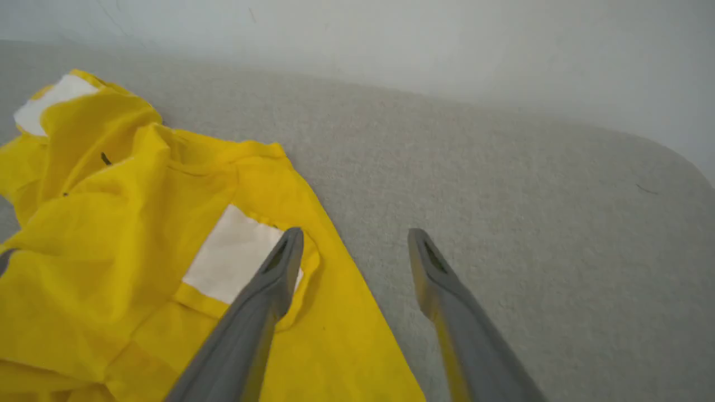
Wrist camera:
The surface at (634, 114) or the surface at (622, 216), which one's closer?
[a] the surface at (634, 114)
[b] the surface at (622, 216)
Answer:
b
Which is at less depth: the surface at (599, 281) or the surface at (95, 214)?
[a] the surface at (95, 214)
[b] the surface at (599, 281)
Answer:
a
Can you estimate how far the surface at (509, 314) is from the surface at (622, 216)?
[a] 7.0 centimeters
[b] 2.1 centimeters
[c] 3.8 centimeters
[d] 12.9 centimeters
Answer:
d
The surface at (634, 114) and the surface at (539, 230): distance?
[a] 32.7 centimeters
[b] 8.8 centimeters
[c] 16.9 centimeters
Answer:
a
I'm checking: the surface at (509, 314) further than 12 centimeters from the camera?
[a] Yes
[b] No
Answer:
a
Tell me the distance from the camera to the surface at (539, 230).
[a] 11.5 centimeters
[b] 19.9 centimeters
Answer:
b
